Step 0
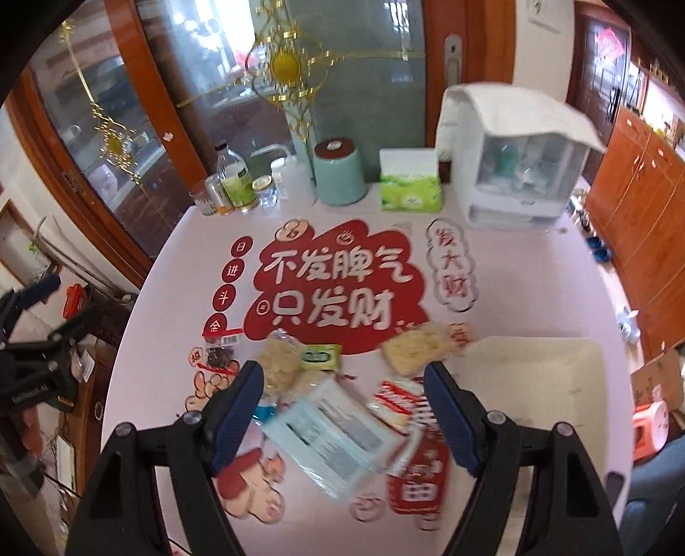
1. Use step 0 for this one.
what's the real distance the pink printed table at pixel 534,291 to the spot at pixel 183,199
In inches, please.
76.1 in
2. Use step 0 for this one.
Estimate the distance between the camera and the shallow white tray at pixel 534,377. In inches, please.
12.6 in
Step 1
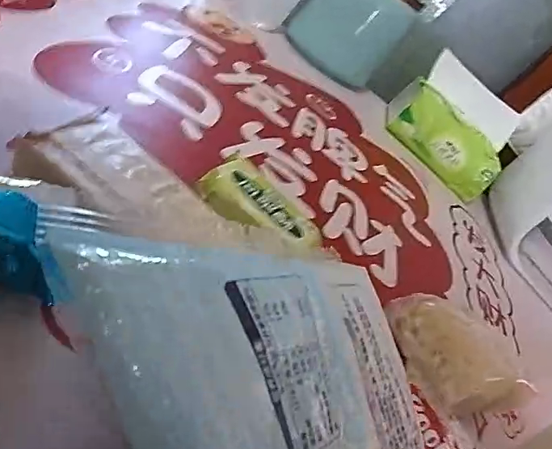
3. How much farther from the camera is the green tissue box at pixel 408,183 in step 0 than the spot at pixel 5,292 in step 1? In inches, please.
13.9 in
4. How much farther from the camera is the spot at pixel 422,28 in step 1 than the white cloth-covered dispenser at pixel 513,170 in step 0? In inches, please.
9.4 in
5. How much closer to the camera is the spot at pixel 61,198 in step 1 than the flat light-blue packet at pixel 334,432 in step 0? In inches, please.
5.4 in
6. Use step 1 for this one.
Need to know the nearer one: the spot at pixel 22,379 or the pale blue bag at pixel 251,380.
the pale blue bag at pixel 251,380
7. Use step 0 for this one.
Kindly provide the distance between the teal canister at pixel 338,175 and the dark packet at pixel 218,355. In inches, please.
16.5 in
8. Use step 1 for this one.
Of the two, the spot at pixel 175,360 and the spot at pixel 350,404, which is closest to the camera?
the spot at pixel 175,360
